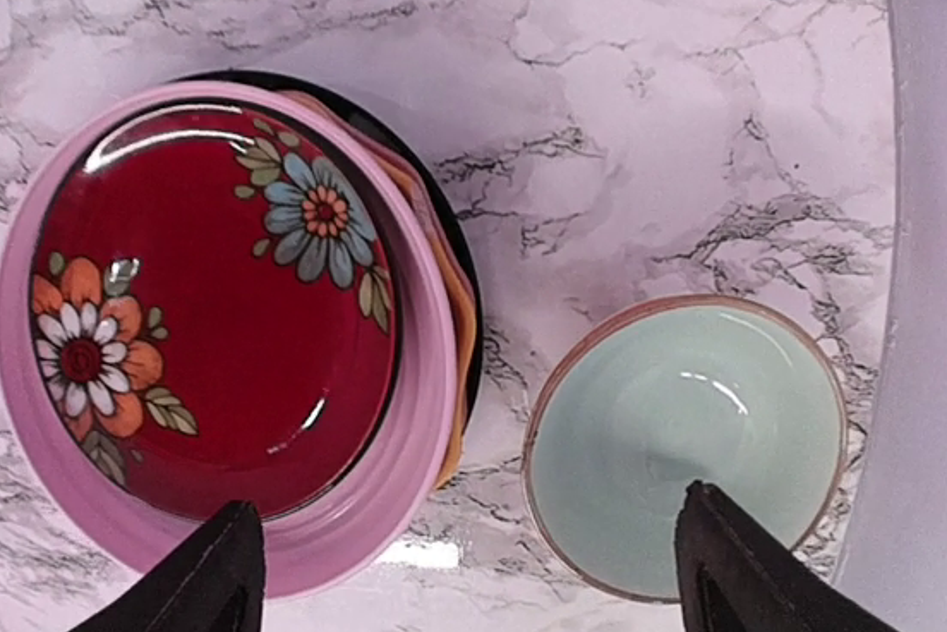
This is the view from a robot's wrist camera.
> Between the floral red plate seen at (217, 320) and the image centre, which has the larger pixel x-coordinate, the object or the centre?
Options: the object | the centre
the centre
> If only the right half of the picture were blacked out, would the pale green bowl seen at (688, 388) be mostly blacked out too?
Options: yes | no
yes
